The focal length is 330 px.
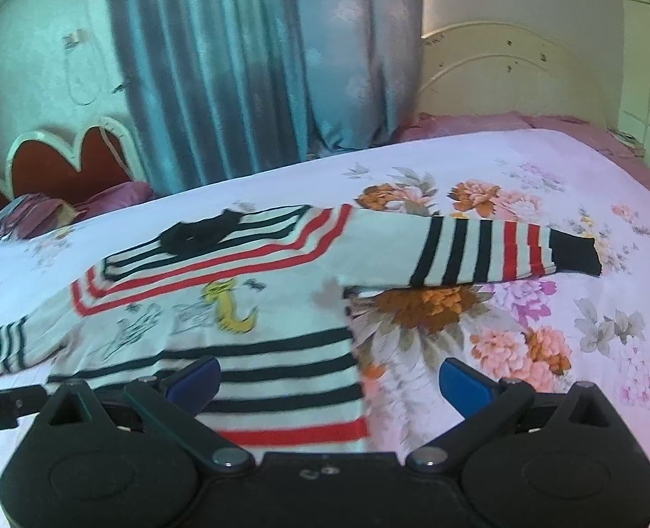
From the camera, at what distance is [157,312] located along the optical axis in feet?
1.274

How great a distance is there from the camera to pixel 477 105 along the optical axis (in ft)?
4.947

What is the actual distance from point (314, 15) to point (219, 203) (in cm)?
110.5

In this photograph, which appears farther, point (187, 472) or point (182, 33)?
point (182, 33)

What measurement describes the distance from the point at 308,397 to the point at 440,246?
256mm

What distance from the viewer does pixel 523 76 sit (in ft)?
4.569

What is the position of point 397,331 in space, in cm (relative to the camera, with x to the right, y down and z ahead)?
(7.3, 6.7, 32.6)

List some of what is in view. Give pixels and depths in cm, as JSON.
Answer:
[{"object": "cream headboard", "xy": [497, 81], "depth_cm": 142.3}]

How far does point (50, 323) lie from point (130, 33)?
1.476m

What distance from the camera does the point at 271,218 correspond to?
522 mm

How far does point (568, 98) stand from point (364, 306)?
81.06 inches

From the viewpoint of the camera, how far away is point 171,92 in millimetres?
1348

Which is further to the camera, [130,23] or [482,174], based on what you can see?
[130,23]

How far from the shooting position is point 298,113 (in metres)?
1.460

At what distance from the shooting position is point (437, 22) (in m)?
1.252

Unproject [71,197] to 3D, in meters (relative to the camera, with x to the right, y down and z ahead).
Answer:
(-1.441, -0.399, 1.490)

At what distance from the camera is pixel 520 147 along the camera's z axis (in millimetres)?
610
